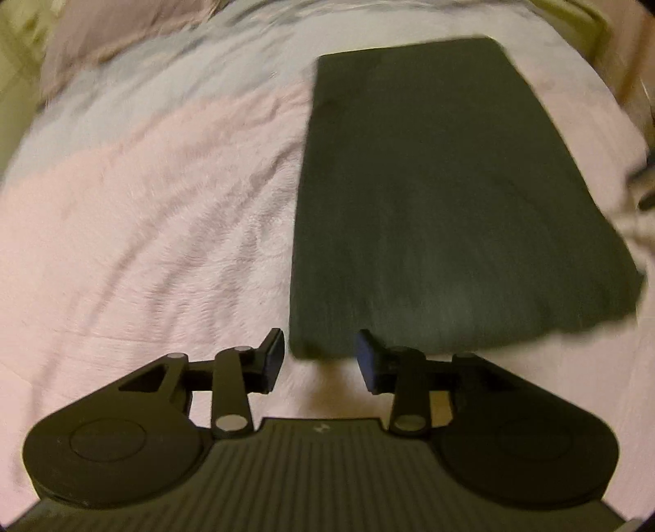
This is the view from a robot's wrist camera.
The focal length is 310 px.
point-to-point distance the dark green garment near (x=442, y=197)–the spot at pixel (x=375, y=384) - 15.0 cm
